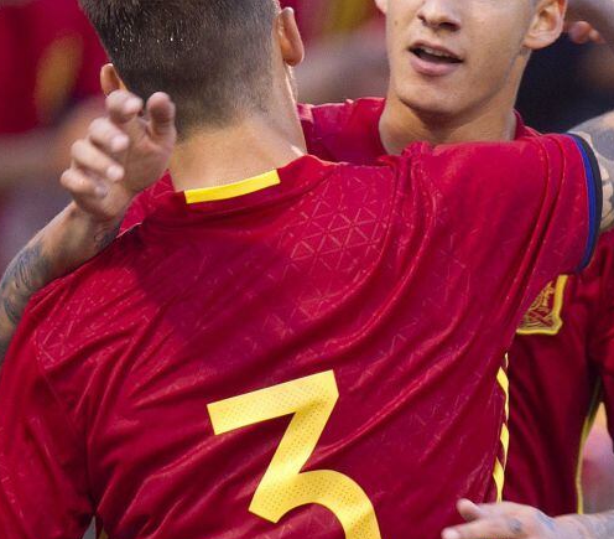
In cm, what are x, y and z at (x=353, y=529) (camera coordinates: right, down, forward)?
(8, 43, 556)

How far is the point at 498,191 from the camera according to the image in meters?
5.67

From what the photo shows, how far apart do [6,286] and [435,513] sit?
1.09 metres

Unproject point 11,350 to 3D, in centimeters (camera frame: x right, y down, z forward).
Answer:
(-50, 14, 567)

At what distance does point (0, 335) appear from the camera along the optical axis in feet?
20.9

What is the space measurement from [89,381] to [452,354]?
0.61m

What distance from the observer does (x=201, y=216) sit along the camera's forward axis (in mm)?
5644

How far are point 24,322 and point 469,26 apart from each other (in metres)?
1.44

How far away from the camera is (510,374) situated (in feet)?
22.1

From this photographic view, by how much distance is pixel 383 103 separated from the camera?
7115 millimetres

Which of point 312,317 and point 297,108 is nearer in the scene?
point 312,317

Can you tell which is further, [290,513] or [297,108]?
[297,108]

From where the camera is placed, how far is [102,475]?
569 cm

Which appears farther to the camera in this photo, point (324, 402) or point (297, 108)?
point (297, 108)

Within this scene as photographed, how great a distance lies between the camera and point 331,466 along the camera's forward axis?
5568 millimetres

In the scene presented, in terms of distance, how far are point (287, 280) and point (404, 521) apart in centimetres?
44

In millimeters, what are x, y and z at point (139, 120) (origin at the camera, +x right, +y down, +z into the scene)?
(-264, -234, 5307)

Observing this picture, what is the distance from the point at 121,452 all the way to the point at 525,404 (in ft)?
4.58

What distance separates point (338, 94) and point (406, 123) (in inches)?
271

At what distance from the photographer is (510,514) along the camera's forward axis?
542 centimetres

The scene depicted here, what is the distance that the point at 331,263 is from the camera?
5622 mm
